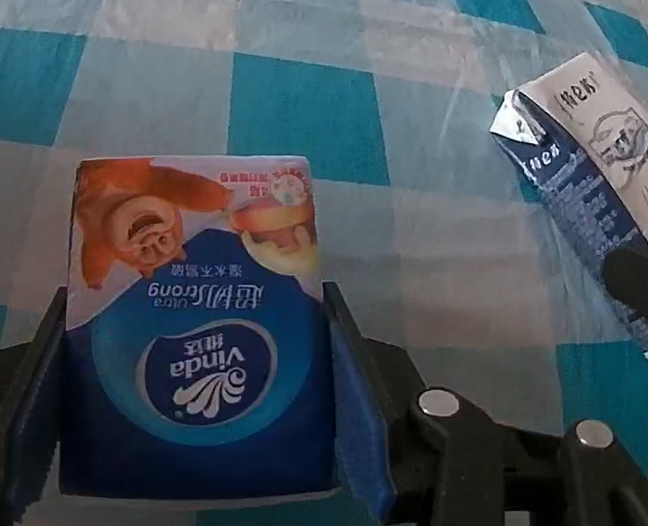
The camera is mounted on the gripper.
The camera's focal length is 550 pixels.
* **the spot at pixel column 536, row 324 z distance from camera:** 0.18 meters.
* **direct distance the spot at pixel column 109, row 315–the spot at pixel column 258, row 85:** 0.12 meters.
* **the spot at pixel column 190, row 501 vs the spot at pixel column 623, row 368 farther:** The spot at pixel column 623, row 368.
* **the spot at pixel column 258, row 292 depth (from camera):** 0.11 meters.
* **camera depth of the spot at pixel column 109, row 315:** 0.10 meters.
* **the spot at pixel column 311, row 28 camera distance:** 0.21 meters.
* **distance from the spot at pixel column 536, row 324 to the spot at pixel column 258, row 292:** 0.11 meters.
